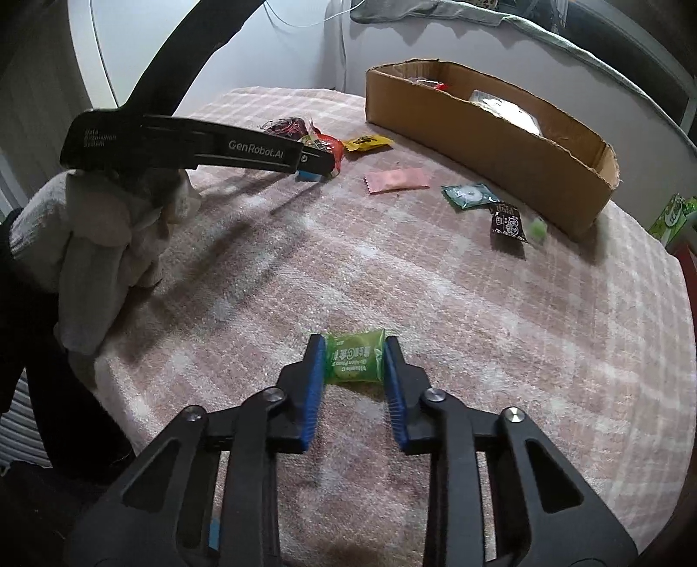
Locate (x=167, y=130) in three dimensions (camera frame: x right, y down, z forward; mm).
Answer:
(-73, -58, 77)

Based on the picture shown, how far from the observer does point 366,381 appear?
0.379 feet

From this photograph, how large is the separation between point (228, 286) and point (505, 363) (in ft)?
0.530

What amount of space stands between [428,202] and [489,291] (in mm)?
80

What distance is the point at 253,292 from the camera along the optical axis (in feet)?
0.478

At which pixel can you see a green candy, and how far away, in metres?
[355,362], 0.116 metres

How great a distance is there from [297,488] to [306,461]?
1.5 centimetres

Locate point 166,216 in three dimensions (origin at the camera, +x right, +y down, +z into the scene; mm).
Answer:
(-104, -33, 125)

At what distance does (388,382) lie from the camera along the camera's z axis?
0.098 m

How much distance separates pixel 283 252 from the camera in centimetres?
16.2

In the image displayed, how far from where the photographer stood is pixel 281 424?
0.224ft

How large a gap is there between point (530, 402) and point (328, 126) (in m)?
0.299

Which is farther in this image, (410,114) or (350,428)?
(410,114)

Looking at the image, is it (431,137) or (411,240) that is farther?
(431,137)

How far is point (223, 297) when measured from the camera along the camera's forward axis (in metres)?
0.144

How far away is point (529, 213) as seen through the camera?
0.183 meters

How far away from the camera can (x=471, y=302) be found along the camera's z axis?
0.463ft

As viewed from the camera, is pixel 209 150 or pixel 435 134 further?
pixel 435 134
